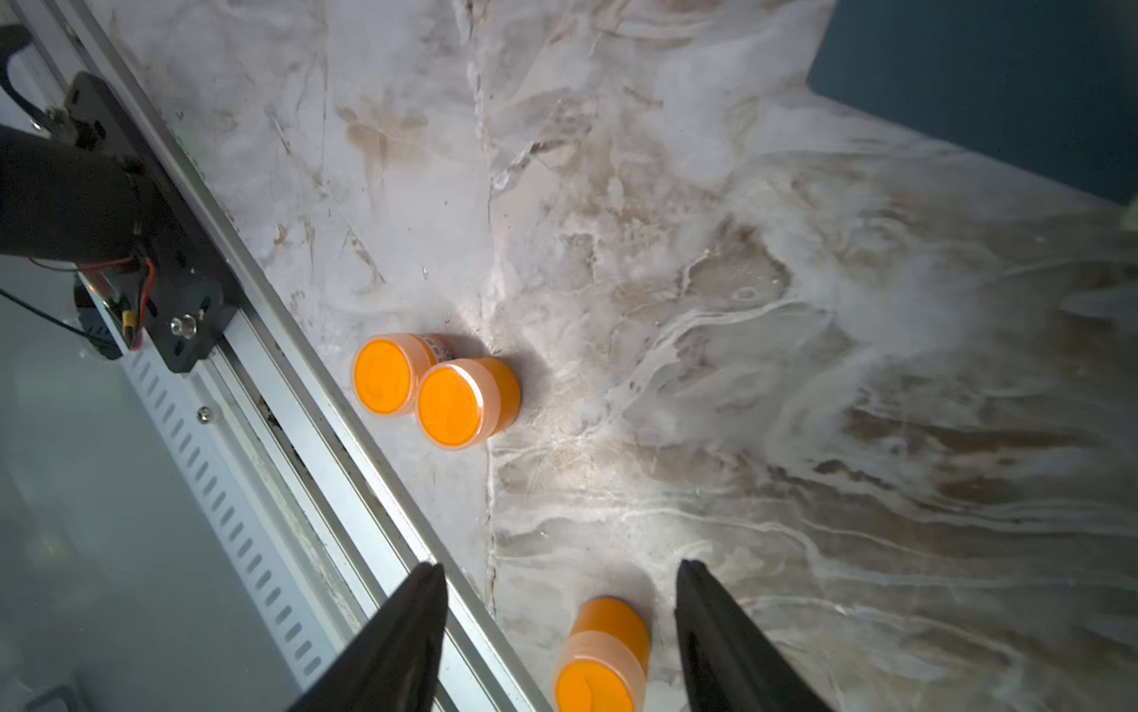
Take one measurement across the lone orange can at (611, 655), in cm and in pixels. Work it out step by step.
True size ~ 3.4 cm
Edge pixels: (562, 652), (649, 659)
Size in the image = sqrt((649 - 562)**2 + (659 - 652)**2) = 87 px
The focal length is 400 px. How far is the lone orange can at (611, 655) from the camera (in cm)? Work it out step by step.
Depth = focal length * true size / size in the image = 400 * 3.4 / 87 = 15.6 cm
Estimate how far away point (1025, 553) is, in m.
0.13
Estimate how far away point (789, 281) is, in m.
0.15
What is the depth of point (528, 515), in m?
0.18
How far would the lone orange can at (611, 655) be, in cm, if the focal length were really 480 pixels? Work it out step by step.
Depth = focal length * true size / size in the image = 480 * 3.4 / 87 = 18.8 cm
